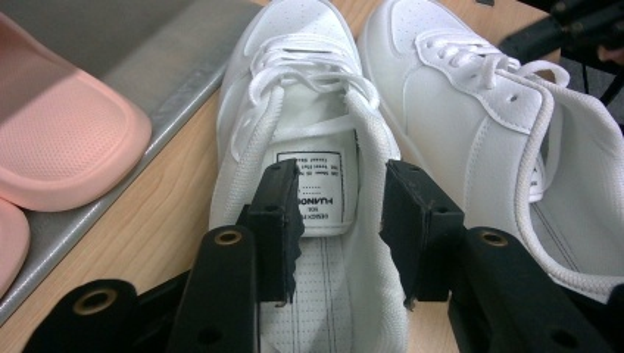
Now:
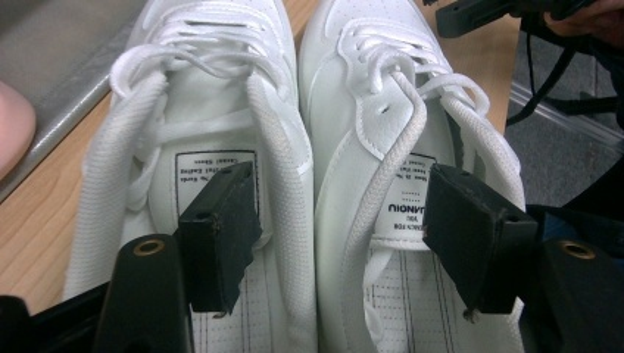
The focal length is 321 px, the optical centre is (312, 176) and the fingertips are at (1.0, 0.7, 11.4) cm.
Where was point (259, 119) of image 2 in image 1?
[365, 122]
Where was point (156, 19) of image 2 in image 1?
[257, 48]
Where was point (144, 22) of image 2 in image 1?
[245, 50]
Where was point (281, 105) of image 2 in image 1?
[373, 113]
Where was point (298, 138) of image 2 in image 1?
[391, 137]
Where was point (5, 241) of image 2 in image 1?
[124, 224]
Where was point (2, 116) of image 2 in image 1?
[133, 124]
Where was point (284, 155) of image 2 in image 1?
[385, 148]
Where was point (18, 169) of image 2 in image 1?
[136, 167]
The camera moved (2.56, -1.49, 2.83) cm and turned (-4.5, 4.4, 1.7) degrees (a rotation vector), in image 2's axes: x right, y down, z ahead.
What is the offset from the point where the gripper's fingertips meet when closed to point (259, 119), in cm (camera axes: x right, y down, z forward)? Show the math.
In image 1: (365, 122)
Lens distortion: small
Without the rotation = (365, 122) rotated by (4.5, -4.4, -1.7) degrees = (339, 95)
Shift in x = 339 - 259 = 80 px
Pixels from centre = 339 - 312 = 27 px
Depth = (focal length * move right - pixels from centre * move ahead) / shift = (321 * 2.56 - 27 * 2.83) / 80 = (821.76 - 76.41) / 80 = 745.35 / 80 = 9.3 cm
Right of the camera = (x - centre x) * depth / focal length = (259 - 312) * 9.3 / 321 = -1.5 cm
Down from the camera = (y - centre y) * depth / focal length = (119 - 176) * 9.3 / 321 = -1.7 cm
From the fingertips = (right, down, depth) - fingertips = (-1.5, -1.7, 9.3) - (1.0, 0.7, 11.4) = (-2.5, -2.4, -2.1) cm
Would the fingertips close on that exact spot? no
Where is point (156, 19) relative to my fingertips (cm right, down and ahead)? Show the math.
In image 1: (257, 48)
Lens distortion: small
Without the rotation = (257, 48) rotated by (4.5, -4.4, -1.7) degrees = (224, 17)
Shift in x = 224 - 156 = 68 px
Pixels from centre = 224 - 312 = -88 px
Depth = (focal length * move right - pixels from centre * move ahead) / shift = (321 * 2.56 - (-88) * 2.83) / 68 = (821.76 - (-249.04)) / 68 = 1070.8 / 68 = 15.7 cm
Right of the camera = (x - centre x) * depth / focal length = (156 - 312) * 15.7 / 321 = -7.6 cm
Down from the camera = (y - centre y) * depth / focal length = (19 - 176) * 15.7 / 321 = -7.7 cm
From the fingertips = (right, down, depth) - fingertips = (-7.6, -7.7, 15.7) - (1.0, 0.7, 11.4) = (-8.6, -8.4, 4.3) cm
Would the fingertips close on that exact spot? no
